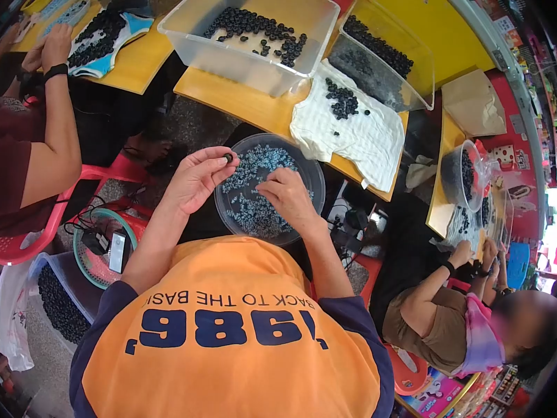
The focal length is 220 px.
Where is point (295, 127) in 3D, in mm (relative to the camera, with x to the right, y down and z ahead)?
(38, -174, 437)

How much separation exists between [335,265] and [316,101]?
366 millimetres

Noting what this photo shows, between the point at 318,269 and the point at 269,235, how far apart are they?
0.433 ft

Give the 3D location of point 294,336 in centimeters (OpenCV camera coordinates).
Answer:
(2.0, 14.5, 21.3)

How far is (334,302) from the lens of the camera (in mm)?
366

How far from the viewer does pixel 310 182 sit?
1.634 ft

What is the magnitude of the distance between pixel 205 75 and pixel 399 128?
1.708ft

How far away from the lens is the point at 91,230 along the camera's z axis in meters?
0.458

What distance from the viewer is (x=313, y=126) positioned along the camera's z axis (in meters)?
0.454

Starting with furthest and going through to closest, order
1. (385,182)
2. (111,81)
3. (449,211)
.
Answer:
(449,211) → (385,182) → (111,81)

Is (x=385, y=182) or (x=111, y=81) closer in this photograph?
(x=111, y=81)

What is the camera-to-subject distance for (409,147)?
1.190 metres

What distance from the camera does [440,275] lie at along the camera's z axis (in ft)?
1.696

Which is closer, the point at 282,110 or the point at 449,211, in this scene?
the point at 282,110

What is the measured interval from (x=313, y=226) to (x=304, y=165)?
0.163 metres

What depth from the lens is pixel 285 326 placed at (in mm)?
228

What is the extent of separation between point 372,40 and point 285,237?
2.229 feet

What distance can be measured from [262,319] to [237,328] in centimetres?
3.6

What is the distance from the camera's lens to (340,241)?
82.7 cm

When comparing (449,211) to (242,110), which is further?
(449,211)

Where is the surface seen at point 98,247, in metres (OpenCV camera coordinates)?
(-0.537, 0.118, 0.467)

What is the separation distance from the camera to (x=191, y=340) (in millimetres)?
174

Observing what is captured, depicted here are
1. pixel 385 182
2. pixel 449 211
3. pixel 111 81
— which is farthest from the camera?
pixel 449 211
